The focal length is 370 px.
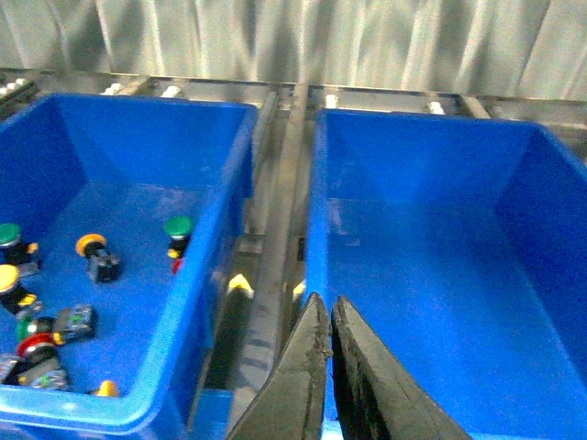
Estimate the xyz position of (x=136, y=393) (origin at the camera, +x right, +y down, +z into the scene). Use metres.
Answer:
(-0.099, 0.107, 0.229)

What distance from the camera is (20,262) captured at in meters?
0.486

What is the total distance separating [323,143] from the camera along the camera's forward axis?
51.1 cm

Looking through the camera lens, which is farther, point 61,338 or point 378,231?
point 378,231

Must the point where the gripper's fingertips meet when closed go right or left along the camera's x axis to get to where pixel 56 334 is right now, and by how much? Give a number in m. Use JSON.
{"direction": "left", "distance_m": 0.273}

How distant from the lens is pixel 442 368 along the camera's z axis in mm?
435

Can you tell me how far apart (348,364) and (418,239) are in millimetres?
570

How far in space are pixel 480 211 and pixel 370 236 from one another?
8.95 inches

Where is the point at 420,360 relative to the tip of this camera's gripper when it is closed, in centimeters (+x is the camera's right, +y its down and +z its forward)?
(14.7, 14.5, 34.3)

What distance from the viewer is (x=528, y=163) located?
0.588m

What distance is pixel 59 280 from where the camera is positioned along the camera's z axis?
0.496m

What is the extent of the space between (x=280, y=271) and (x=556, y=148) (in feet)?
1.451

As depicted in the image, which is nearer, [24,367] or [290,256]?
[24,367]

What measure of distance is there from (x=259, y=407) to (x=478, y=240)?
2.095ft

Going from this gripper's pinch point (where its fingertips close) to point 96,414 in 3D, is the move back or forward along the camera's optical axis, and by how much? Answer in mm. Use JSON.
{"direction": "forward", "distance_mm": 117}

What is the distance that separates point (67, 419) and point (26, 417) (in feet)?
0.090

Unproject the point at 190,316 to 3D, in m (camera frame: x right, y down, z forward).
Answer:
(-0.084, 0.075, 0.299)

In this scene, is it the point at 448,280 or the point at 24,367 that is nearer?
the point at 24,367

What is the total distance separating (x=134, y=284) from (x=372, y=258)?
1.158 feet

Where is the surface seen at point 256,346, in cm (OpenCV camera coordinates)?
(-4.0, 13.4, 40.2)

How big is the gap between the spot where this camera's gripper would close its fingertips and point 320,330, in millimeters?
21

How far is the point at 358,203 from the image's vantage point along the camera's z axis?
0.679 meters

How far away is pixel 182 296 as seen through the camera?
0.966 ft

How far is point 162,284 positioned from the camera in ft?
1.656

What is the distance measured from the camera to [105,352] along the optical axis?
415mm
